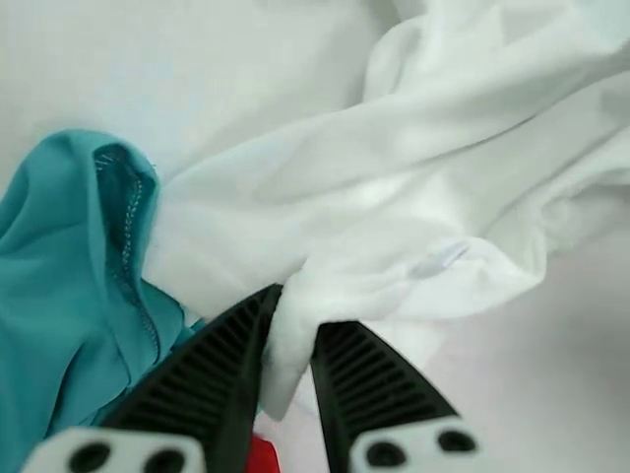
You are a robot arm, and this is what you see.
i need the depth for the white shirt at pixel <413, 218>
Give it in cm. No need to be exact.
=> 15 cm.
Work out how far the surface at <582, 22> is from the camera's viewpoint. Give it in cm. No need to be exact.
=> 14 cm.
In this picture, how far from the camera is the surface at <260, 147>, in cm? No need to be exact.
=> 16 cm.
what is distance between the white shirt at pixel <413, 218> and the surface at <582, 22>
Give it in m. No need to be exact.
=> 0.08 m.
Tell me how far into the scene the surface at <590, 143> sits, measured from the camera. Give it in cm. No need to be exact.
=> 16 cm.
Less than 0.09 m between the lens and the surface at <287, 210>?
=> No.
